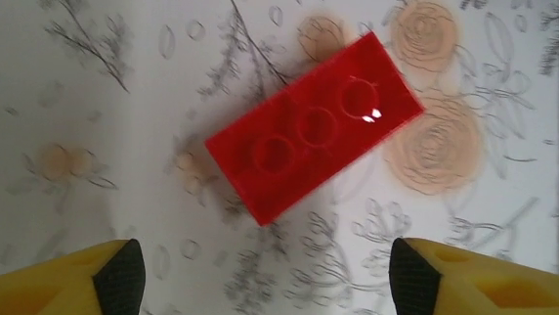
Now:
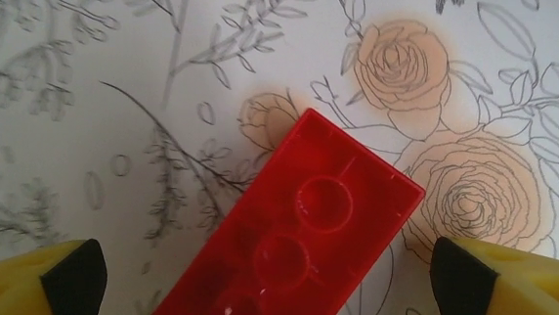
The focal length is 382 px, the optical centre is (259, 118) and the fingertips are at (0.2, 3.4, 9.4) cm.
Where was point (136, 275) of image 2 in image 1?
[184, 118]
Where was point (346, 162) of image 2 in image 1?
[381, 76]
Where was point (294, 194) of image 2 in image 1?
[339, 85]
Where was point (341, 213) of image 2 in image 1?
[365, 109]
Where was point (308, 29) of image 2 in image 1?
out of view
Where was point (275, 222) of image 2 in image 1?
[319, 100]
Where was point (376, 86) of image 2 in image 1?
[403, 42]
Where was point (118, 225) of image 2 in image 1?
[179, 75]
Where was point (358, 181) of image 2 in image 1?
[385, 91]
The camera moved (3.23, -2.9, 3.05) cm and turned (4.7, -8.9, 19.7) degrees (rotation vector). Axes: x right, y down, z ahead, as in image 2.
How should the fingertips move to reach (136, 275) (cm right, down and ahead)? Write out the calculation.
In image 1: (184, 118)
Lens distortion: small
With the camera's turn undone = (184, 118) rotated by (-4.7, 8.9, -19.7) degrees = (253, 164)
Disparity in x = 253 - 136 = 117 px
Pixels from centre = 253 - 259 = -6 px
Depth = (focal length * move right - pixels from centre * move ahead) / disparity = (382 * 3.23 - (-6) * 3.05) / 117 = (1233.86 - (-18.3)) / 117 = 1252.16 / 117 = 10.7 cm
Right of the camera = (x - centre x) * depth / focal length = (136 - 259) * 10.7 / 382 = -3.4 cm
Down from the camera = (y - centre y) * depth / focal length = (275 - 118) * 10.7 / 382 = 4.4 cm
Offset = (right, down, depth) - fingertips = (-3.4, 4.4, 10.7) - (0.2, 3.4, 9.4) = (-3.6, 1.0, 1.3) cm
Between the fingers? maybe
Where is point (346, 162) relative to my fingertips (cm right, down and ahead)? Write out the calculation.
In image 1: (381, 76)
Lens distortion: small
With the camera's turn undone = (381, 76) rotated by (-4.7, 8.9, -19.7) degrees = (430, 54)
Disparity in y = 54 - 162 = -108 px
Pixels from centre = 54 - 118 = -64 px
Depth = (focal length * move down - pixels from centre * move ahead) / disparity = (382 * (-2.9) - (-64) * 3.05) / (-108) = (-1107.8 - (-195.2)) / (-108) = -912.6 / (-108) = 8.5 cm
Right of the camera = (x - centre x) * depth / focal length = (346 - 259) * 8.5 / 382 = 1.9 cm
Down from the camera = (y - centre y) * depth / focal length = (162 - 118) * 8.5 / 382 = 1.0 cm
Offset = (right, down, depth) - fingertips = (1.9, 1.0, 8.5) - (0.2, 3.4, 9.4) = (1.7, -2.4, -0.9) cm
Between the fingers? no
